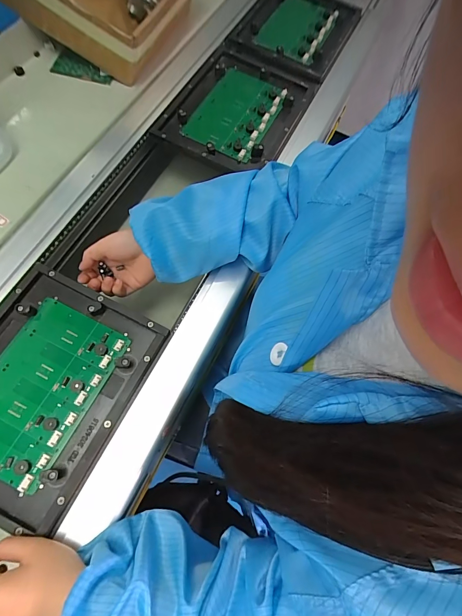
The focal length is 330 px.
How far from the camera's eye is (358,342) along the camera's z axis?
22.8 cm

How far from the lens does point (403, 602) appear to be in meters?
0.151

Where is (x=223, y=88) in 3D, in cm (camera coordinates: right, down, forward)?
(-1.4, -39.4, 59.2)

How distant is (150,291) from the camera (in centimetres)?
53.5

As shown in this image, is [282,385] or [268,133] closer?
[282,385]

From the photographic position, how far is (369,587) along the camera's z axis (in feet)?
0.529

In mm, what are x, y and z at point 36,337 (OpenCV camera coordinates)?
(-229, 35, 389)

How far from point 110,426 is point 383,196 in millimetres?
337

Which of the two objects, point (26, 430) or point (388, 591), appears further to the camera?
point (26, 430)

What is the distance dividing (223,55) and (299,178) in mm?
441

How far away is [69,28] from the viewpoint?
1.661 feet

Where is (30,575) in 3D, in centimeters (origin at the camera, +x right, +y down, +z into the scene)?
(-16.7, 22.3, 27.6)

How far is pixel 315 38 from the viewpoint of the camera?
0.661m

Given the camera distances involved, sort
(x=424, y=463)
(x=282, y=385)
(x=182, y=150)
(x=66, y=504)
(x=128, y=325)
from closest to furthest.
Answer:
(x=424, y=463) < (x=282, y=385) < (x=66, y=504) < (x=128, y=325) < (x=182, y=150)

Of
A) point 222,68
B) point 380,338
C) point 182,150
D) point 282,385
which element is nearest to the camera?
point 380,338

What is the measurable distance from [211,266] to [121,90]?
14.84 inches

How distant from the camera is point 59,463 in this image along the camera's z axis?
0.348 metres

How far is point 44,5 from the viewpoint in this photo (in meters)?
0.493

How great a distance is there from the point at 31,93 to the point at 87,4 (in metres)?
0.285

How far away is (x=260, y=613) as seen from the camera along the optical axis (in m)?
0.239

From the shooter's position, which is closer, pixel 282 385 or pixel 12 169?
pixel 282 385

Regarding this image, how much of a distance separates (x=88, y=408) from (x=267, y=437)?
232 millimetres

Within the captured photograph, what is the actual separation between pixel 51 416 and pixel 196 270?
23.3 cm
